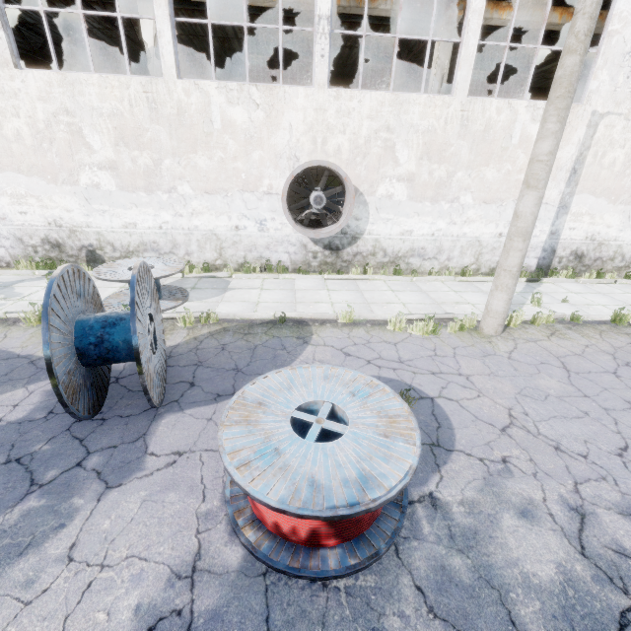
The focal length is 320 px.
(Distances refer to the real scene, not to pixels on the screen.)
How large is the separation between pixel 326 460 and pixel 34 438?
3.95m

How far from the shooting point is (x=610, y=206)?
10.8 metres

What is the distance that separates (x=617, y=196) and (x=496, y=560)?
518 inches

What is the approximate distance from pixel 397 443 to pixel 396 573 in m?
1.11

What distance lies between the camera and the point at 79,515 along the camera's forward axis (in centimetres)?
323

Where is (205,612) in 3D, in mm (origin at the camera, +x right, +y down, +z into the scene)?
(-894, 2416, 2564)

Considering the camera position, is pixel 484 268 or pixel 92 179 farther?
pixel 484 268

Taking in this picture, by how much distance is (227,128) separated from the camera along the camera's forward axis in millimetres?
9102

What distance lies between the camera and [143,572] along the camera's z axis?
280 centimetres

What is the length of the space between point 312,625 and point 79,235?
38.5ft

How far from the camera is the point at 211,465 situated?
150 inches

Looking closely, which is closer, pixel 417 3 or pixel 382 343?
pixel 382 343

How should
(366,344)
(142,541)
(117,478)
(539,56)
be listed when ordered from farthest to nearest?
(539,56), (366,344), (117,478), (142,541)

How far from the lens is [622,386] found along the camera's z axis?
5.61 metres

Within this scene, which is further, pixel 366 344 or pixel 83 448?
pixel 366 344

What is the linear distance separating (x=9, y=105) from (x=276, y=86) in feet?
23.8

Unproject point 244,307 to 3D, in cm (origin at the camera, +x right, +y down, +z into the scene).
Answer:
(-183, -21, 809)

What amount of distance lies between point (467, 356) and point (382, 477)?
4436mm

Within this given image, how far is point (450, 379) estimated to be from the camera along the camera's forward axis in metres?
5.63

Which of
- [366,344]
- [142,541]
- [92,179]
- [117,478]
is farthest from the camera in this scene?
[92,179]

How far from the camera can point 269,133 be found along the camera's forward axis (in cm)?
923

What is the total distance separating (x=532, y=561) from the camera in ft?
9.84

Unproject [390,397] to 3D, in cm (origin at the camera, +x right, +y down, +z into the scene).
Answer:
(89, 97, 372)
